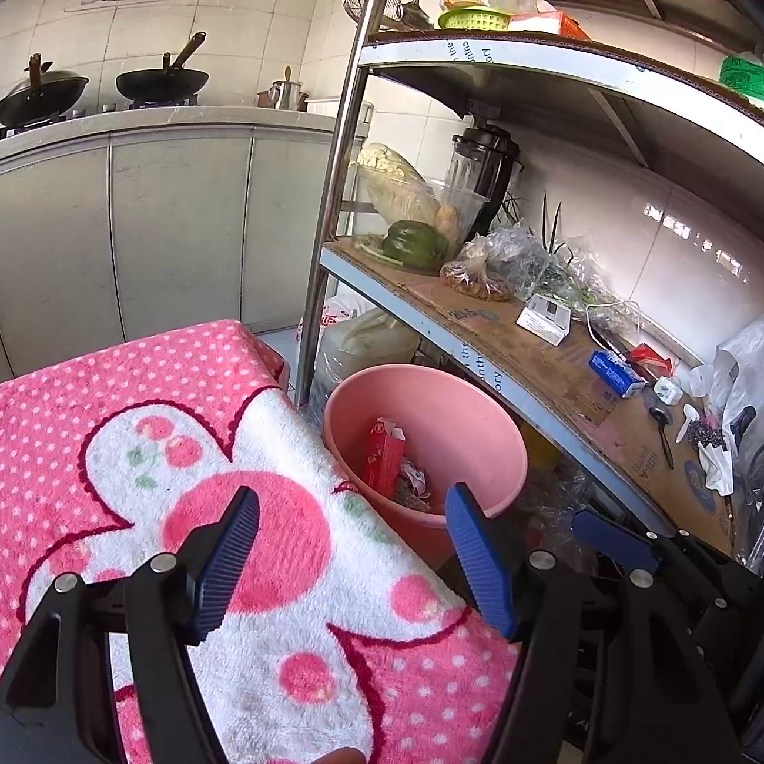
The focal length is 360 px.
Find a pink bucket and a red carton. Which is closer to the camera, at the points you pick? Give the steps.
Pink bucket: at (499, 446), depth: about 41.6 cm
Red carton: at (385, 459), depth: about 47.0 cm
Depths: 41.6 < 47.0
Answer: pink bucket
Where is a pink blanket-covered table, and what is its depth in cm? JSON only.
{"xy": [63, 470], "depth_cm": 21.1}
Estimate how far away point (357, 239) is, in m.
0.575
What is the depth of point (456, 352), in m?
0.462
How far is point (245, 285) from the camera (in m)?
1.096
